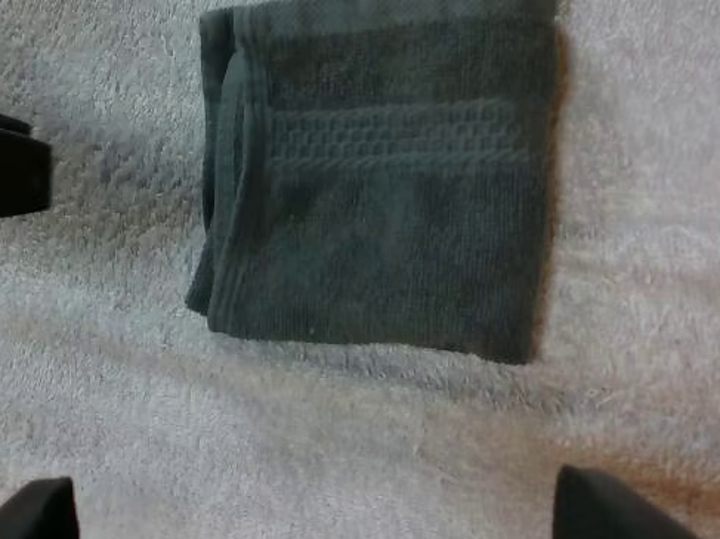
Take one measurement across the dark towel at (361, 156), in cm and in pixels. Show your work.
Real span ~ 14.1 cm
Opposite edges: (205, 149), (545, 166)
Span in the image = sqrt((545 - 205)**2 + (166 - 149)**2) = 340 px
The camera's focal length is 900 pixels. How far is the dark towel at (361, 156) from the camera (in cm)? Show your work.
Distance = focal length * real span / span in the image = 900 * 14.1 / 340 = 37.3 cm
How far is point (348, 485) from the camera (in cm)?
36.6
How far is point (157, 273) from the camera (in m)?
0.424
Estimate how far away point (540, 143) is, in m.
0.345
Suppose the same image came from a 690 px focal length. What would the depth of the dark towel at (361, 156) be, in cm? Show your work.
Distance = focal length * real span / span in the image = 690 * 14.1 / 340 = 28.6 cm
